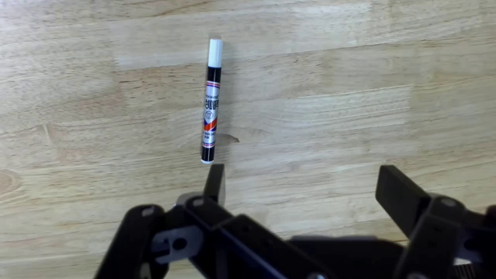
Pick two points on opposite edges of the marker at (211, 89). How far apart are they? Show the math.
Physical size ~ 14.6 cm
Edges: (206, 163), (216, 38)
Size in the image = sqrt((216 - 206)**2 + (163 - 38)**2) = 125 px
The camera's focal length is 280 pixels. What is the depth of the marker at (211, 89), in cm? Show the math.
Depth = focal length * physical size / size in the image = 280 * 14.6 / 125 = 32.7 cm
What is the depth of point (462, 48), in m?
0.335
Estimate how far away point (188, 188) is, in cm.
38.1
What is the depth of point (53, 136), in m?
0.338
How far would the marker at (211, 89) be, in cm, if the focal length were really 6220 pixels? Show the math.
Depth = focal length * physical size / size in the image = 6220 * 14.6 / 125 = 726.5 cm
